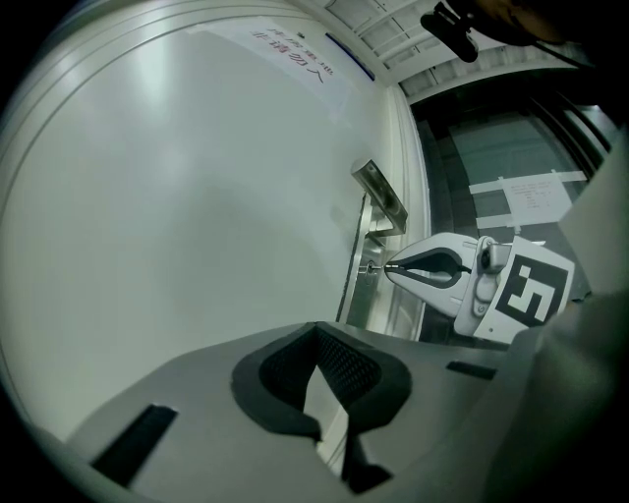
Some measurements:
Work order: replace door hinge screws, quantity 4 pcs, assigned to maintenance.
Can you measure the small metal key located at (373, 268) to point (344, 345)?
My estimate is 17.4 cm.
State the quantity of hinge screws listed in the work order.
4 pcs
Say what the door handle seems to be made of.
The door handle seems to be made of metal with a silvery finish.
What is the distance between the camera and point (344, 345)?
7.4 cm, roughly.
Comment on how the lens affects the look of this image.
The image has strong wide-angle distortion, with curved lines and dark corners.
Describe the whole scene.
A wide-angle view shows a pale door with a metal handle and lock plate, seen at a sideways tilt. A second gripper with a black and white square marker reaches toward the lock, while the camera's own gripper fills the bottom of the frame. Papers with writing are stuck to the door and to a dark glass surface beyond it.
